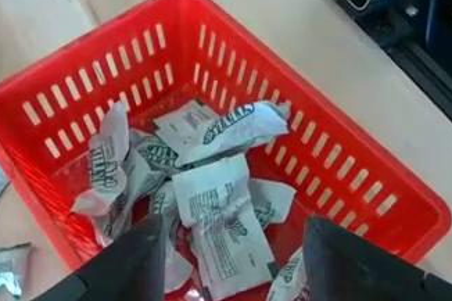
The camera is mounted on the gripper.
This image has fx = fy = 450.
Relative to the gripper, how far over to the left or right is the bin at 205,215? I need it in cm. Return JSON. Use signs: + is left.
Answer: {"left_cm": 0.6}
I want to know how far the bin at 205,215 is from the camera. I need it in cm. Return JSON.
Answer: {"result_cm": 18.6}
